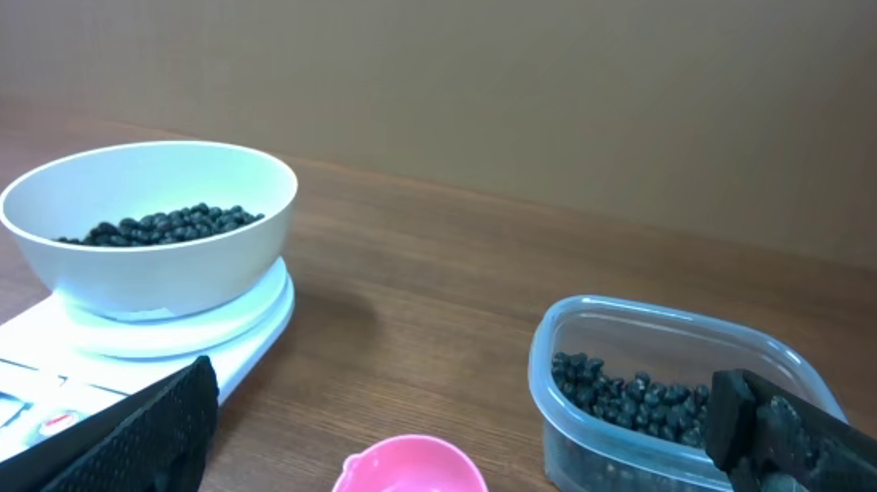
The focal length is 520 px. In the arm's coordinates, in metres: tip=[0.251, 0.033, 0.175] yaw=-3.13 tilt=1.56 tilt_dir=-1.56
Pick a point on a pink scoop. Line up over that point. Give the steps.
Pink scoop: pixel (409, 462)
Spot straight below the gripper: below the image
Gap right in the image ≈ -0.012 m
Gap up in the image ≈ 0.104 m
Image right, in the arm's axes = (cos(yaw), sin(yaw)) = (cos(-3.13), sin(-3.13)) = (-1.000, -0.012)
Image up, in the arm's axes = (-sin(yaw), cos(yaw)) = (0.012, -1.000)
Move = gap right × image right + gap up × image up = -0.012 × (-1.000, -0.012) + 0.104 × (0.012, -1.000) = (0.013, -0.104) m
Goal = tip + move = (0.251, 0.033) + (0.013, -0.104) = (0.264, -0.071) m
Distance to move = √(0.013² + (-0.104)²) = 0.105 m
Lined up to begin with (within 0.02 m)? 0.105 ≥ 0.02, so no
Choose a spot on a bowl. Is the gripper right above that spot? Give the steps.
Bowl: pixel (132, 180)
Spot straight below the gripper: below the image
Gap right in the image ≈ -0.247 m
Gap up in the image ≈ 0.288 m
Image right, in the arm's axes = (cos(yaw), sin(yaw)) = (cos(-3.13), sin(-3.13)) = (-1.000, -0.012)
Image up, in the arm's axes = (-sin(yaw), cos(yaw)) = (0.012, -1.000)
Move = gap right × image right + gap up × image up = -0.247 × (-1.000, -0.012) + 0.288 × (0.012, -1.000) = (0.250, -0.285) m
Goal = tip + move = (0.251, 0.033) + (0.250, -0.285) = (0.501, -0.252) m
Distance to move = √(0.250² + (-0.285)²) = 0.379 m
Lined up (within 0.02 m)? 0.379 ≥ 0.02, so no
